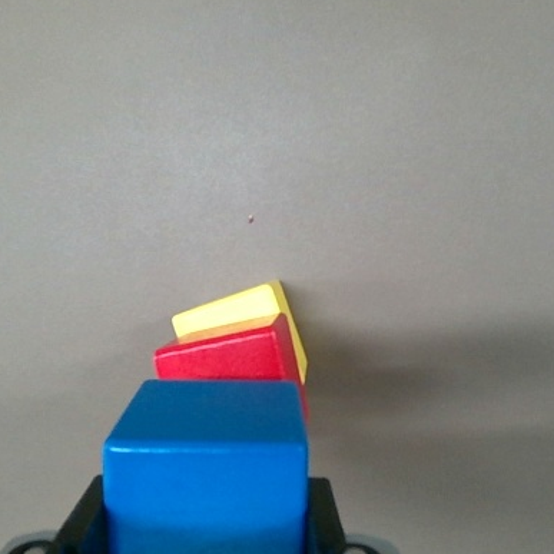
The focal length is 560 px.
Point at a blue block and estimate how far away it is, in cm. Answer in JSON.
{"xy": [205, 455], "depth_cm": 13.8}
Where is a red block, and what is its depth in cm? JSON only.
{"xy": [252, 348], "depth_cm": 20.9}
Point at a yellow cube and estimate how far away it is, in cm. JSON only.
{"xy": [262, 301], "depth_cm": 25.2}
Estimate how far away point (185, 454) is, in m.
0.138
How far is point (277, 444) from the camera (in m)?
0.138
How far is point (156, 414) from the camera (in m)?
0.159
